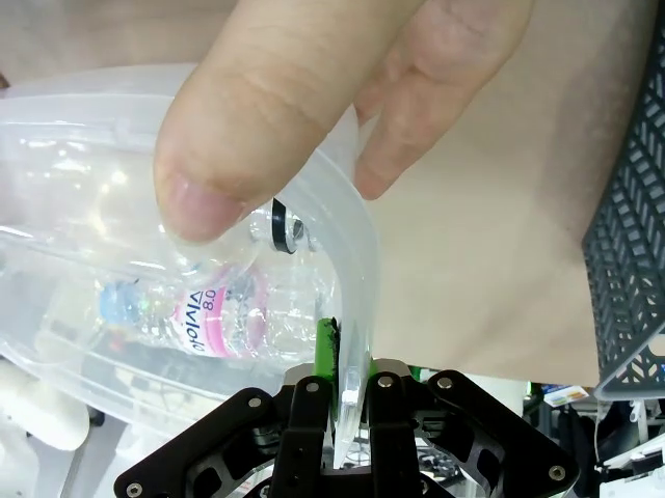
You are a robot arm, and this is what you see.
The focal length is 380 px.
1. Is the spot at pixel (605, 275) less than 15 centimeters from the camera? Answer yes or no.
no
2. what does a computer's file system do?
it organizes how files are stored and found on a drive.
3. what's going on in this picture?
a black gripper is holding the rim of a clear container with plastic bottles in it, while a person's hand touches the same container.
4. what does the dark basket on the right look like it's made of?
it looks like plastic.
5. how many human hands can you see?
just one
6. How much distance separates the camera from the dark grey lattice basket located at (629, 229)? Roughly is fine. Answer in a sentence.
It's 18 centimeters away.
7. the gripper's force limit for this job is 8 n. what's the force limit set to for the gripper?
it's set to 8 n.
